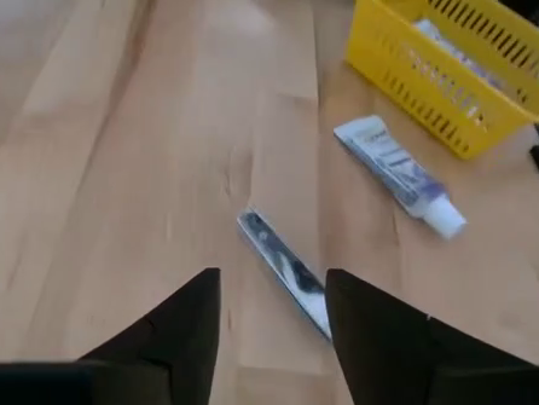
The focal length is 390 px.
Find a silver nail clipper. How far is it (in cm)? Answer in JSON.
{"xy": [300, 282], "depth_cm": 19.2}
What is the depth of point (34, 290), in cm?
17.4
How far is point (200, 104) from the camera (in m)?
0.26
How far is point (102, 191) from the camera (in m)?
0.21
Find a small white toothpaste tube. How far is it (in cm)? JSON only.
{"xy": [421, 194], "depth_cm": 23.5}
